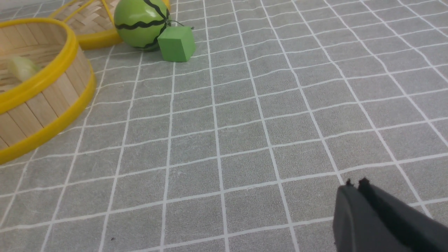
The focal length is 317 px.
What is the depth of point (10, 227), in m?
0.28
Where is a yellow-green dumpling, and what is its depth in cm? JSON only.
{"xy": [22, 68], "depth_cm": 39.4}
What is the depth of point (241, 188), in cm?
27.7
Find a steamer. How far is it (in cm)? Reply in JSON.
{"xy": [42, 105], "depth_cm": 34.2}
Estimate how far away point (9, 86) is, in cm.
40.2
